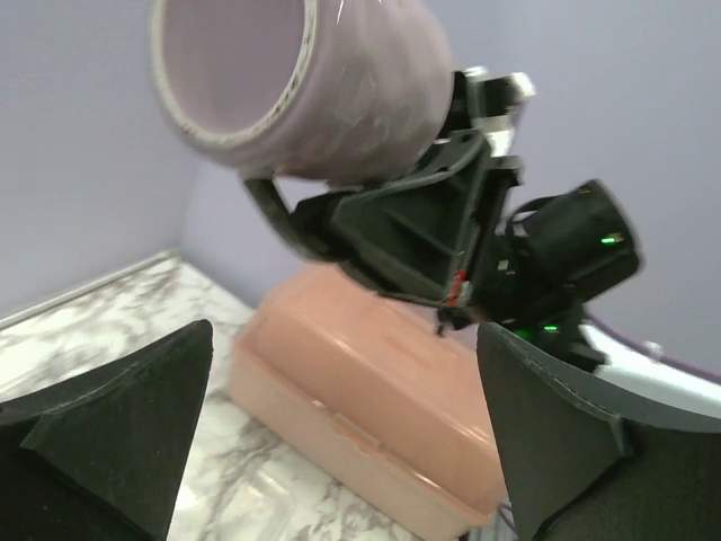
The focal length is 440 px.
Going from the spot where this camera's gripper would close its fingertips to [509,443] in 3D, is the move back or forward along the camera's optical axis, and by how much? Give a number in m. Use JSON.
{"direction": "back", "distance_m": 0.032}

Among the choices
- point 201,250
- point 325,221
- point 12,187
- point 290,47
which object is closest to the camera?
point 290,47

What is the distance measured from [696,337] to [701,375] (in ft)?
1.21

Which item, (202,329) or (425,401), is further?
(425,401)

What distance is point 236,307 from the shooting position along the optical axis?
86.3cm

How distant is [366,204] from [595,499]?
151 mm

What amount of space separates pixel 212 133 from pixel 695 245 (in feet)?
2.26

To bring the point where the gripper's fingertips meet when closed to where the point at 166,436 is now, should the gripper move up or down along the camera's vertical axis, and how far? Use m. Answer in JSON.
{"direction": "down", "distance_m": 0.023}

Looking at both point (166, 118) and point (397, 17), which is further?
point (166, 118)

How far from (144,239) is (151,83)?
303 mm

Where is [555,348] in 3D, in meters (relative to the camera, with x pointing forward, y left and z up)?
(0.319, -0.139, -0.053)

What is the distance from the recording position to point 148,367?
0.10 meters

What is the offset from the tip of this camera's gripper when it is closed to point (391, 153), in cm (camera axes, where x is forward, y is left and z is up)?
(4.4, -1.9, 7.2)

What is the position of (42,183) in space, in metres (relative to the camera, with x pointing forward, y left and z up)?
(0.557, 0.411, 0.118)

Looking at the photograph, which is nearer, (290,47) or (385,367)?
(290,47)

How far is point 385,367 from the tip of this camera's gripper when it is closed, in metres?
0.44

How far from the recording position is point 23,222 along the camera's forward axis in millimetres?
565

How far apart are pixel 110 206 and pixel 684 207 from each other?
0.84 m

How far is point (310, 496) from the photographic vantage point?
2.027 feet

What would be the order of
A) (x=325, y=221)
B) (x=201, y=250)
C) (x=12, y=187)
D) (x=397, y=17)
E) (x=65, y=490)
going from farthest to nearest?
(x=201, y=250), (x=12, y=187), (x=325, y=221), (x=397, y=17), (x=65, y=490)

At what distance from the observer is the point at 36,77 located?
47.7cm

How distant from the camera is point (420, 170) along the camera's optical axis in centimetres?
23.6

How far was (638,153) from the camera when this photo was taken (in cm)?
59.1

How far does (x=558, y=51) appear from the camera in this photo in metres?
0.58

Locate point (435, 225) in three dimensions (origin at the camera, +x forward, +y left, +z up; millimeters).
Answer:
(235, -38, 27)

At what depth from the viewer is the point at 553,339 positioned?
32.0cm

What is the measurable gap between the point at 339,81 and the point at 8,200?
0.58 metres
